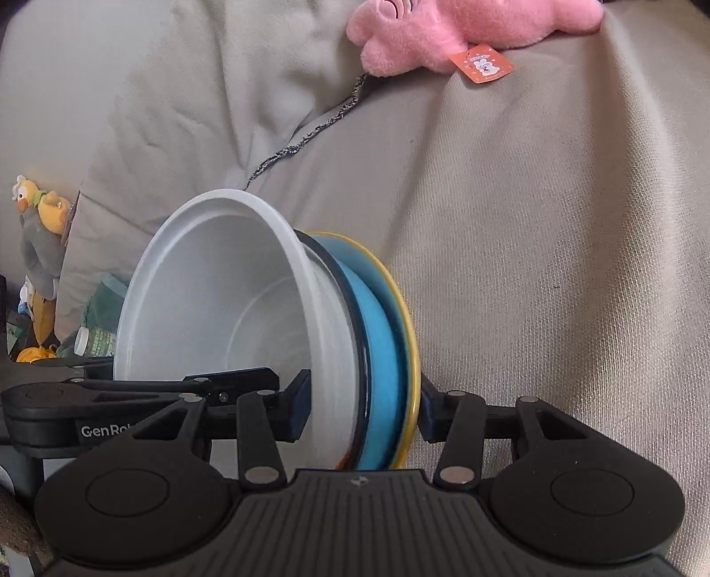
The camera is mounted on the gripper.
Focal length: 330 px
camera to the white plastic bowl located at (213,284) distance pls
In centimetres, please. Round it.
=> That's 15 cm.
camera to the pink plush toy located at (466,31) distance pls
In centimetres, please. Round it.
=> That's 20 cm.
camera to the small bottle located at (92,342) distance pls
In centimetres, please. Round it.
=> That's 49 cm.
camera to the surface at (168,153) distance pls
In centimetres, please. Round it.
=> That's 41 cm.
camera to the surface at (400,414) distance pls
In centimetres, please. Round it.
=> That's 10 cm.
camera to the surface at (504,116) distance pls
In centimetres, please. Round it.
=> That's 18 cm.
camera distance: the surface at (387,157) less than the surface at (124,322)? Reply YES or NO.
=> NO
